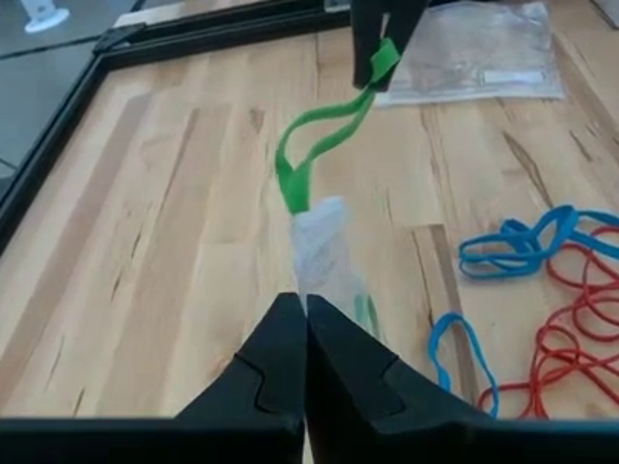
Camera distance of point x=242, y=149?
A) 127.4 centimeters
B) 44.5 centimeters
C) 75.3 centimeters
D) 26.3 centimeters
B
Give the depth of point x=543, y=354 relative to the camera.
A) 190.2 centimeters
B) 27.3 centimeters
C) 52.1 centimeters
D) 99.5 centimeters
B
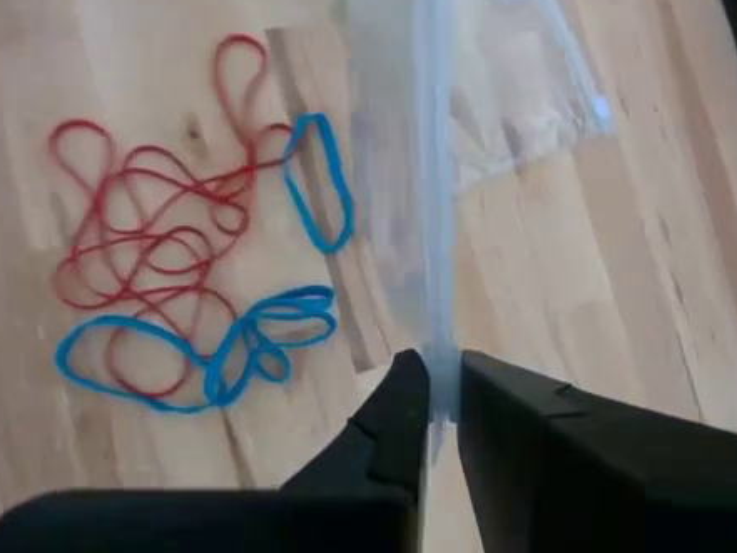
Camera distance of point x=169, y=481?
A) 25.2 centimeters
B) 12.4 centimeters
A
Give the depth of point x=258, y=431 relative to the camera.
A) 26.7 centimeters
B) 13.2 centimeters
A
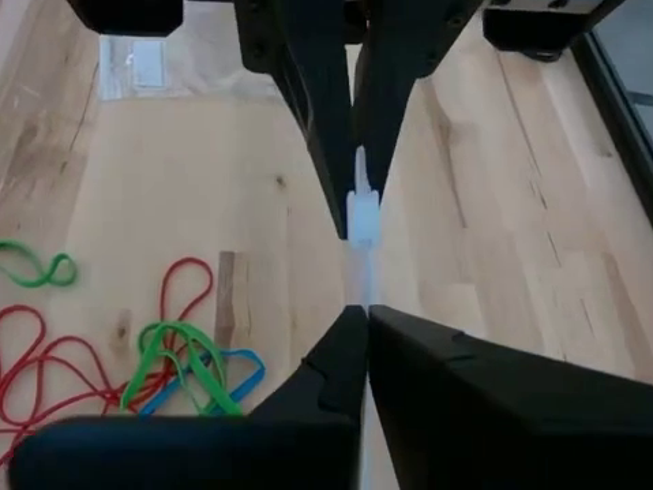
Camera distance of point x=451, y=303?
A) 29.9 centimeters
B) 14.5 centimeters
A
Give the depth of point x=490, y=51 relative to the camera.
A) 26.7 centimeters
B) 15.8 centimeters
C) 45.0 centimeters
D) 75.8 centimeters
C
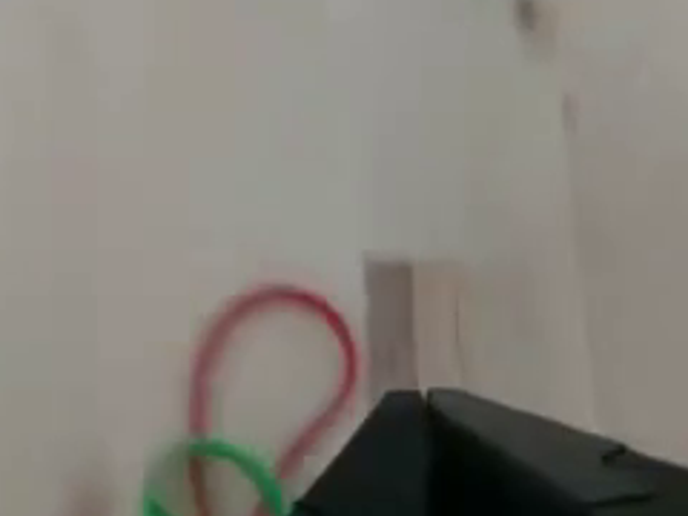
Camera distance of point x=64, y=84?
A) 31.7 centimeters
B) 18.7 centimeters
B
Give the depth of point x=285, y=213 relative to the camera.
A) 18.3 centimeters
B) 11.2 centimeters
A
